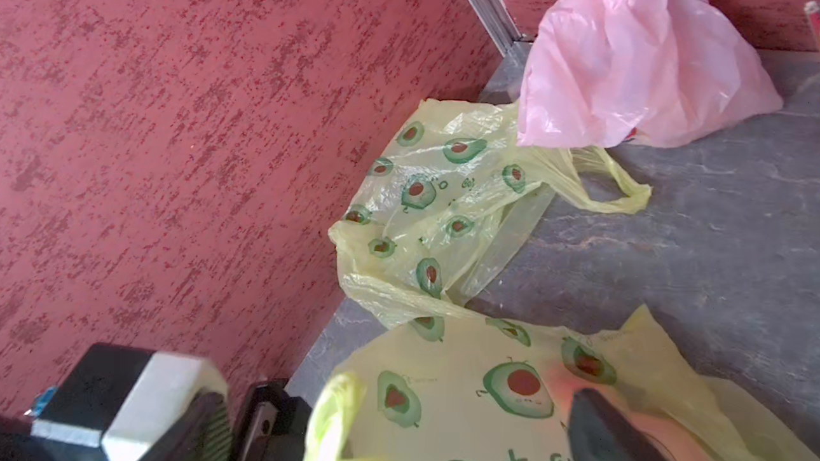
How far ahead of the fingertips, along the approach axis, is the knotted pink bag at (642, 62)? 36.7 cm
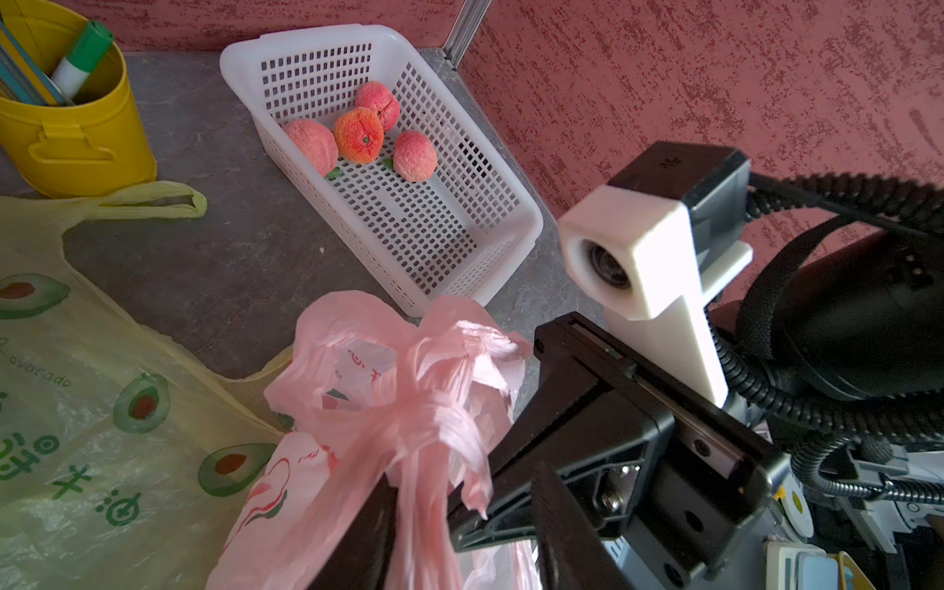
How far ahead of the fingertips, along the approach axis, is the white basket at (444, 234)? 43.5 cm
